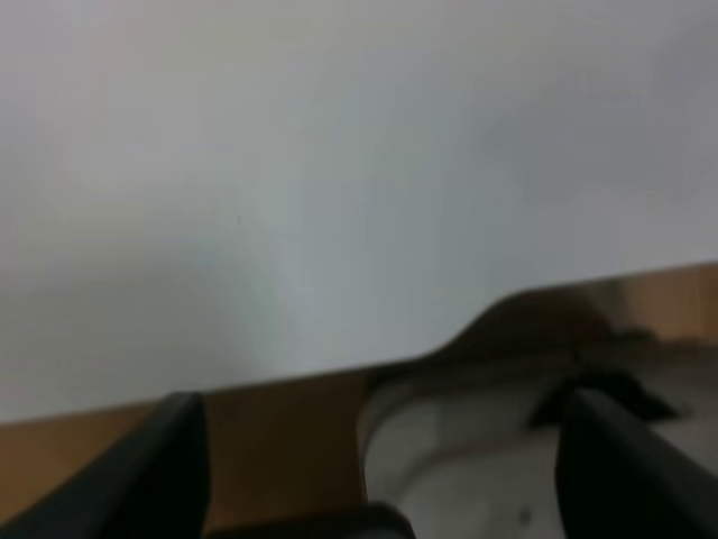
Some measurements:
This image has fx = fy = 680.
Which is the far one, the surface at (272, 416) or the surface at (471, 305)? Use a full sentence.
Comparing the surface at (272, 416) with the surface at (471, 305), the object at greater depth is the surface at (272, 416).
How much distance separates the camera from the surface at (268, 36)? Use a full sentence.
The surface at (268, 36) appears at a camera distance of 311 mm.
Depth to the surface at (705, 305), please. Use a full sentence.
The photo places the surface at (705, 305) at a depth of 922 mm.
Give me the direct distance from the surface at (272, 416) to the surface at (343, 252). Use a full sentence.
The distance of the surface at (272, 416) from the surface at (343, 252) is about 676 mm.
